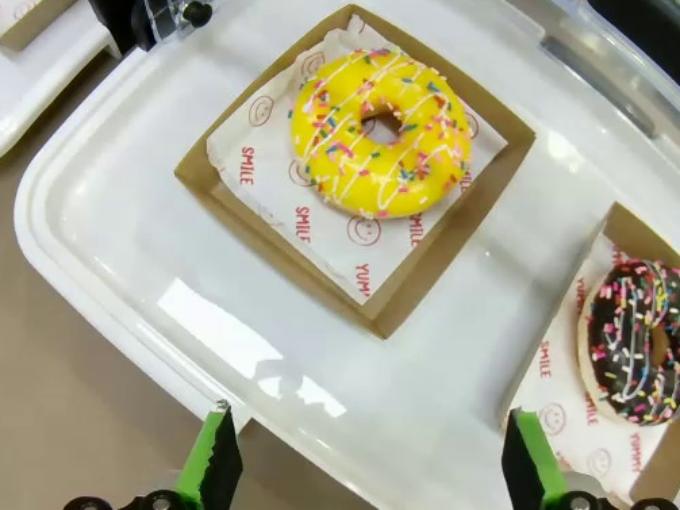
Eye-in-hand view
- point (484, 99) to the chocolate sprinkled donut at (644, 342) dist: 6.2 in
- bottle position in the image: Bottle not found
